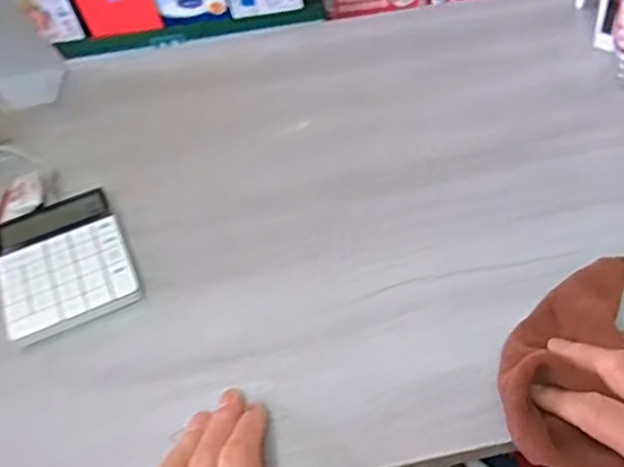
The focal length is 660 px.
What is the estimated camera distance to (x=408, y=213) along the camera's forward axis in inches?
19.76

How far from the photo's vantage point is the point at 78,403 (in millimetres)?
440

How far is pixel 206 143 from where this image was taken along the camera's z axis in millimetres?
607

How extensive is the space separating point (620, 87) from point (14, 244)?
19.53 inches

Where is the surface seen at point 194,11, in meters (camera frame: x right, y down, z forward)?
(-0.331, -0.673, 2.268)

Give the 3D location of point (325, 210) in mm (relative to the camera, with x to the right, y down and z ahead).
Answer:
(15, -15, 522)

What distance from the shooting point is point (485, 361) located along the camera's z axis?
0.394m

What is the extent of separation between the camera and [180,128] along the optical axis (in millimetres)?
621

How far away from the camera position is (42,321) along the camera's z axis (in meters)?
0.482

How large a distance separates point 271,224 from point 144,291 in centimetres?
10.2

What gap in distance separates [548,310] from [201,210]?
0.282 m

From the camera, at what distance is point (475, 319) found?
41.9 cm

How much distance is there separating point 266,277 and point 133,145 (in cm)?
19.3

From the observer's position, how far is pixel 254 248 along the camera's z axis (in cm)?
51.0

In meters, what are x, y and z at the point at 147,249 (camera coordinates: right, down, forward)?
(-0.114, 0.015, 0.523)

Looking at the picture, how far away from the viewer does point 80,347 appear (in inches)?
18.51

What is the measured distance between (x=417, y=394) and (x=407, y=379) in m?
0.013
